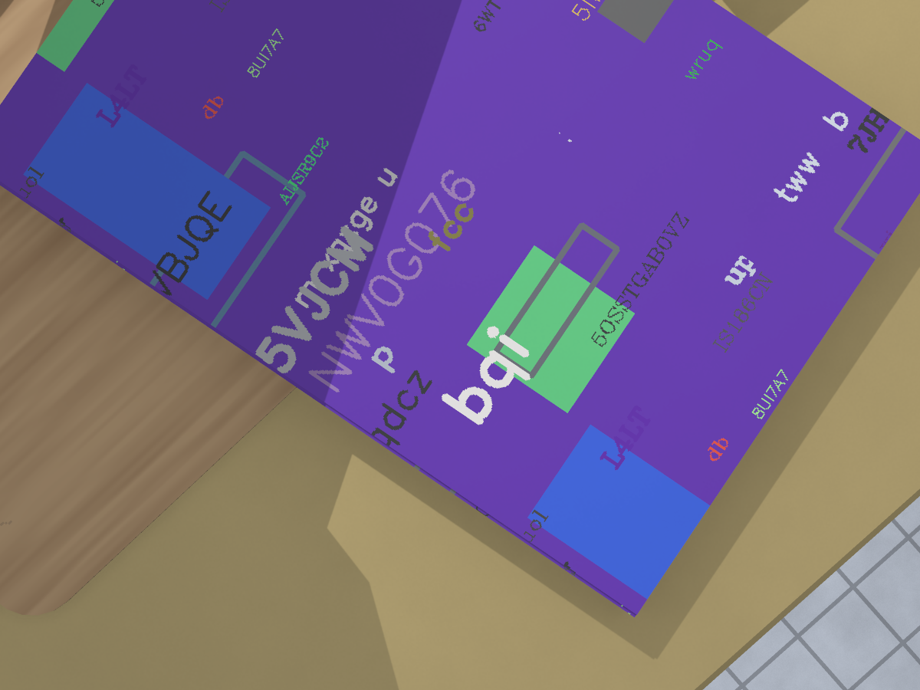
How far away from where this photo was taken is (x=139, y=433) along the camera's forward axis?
1.689 ft

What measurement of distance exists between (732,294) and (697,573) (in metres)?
0.082

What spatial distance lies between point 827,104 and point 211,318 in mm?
184

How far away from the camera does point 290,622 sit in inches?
20.23

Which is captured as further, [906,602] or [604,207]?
[906,602]

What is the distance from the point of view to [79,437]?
1.689ft

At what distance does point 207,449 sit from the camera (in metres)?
0.515

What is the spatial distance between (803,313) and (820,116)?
0.184 ft

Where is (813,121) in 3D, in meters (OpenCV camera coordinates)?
(0.100, -0.063, 0.501)

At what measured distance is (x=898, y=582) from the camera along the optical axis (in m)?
1.406

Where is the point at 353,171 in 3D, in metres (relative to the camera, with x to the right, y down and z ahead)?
(-0.030, -0.049, 0.500)

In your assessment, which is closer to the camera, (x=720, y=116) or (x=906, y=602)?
(x=720, y=116)

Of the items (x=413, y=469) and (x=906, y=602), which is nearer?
(x=413, y=469)

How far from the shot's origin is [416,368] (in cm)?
49.8

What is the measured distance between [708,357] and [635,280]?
0.097 ft

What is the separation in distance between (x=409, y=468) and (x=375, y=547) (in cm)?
2.5

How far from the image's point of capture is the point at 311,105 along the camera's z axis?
1.644 feet

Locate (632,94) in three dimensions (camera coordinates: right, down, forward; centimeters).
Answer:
(4.9, -7.1, 50.1)

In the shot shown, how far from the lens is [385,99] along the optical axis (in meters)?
0.501

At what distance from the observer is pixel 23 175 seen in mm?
500

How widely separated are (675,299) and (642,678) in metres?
0.110
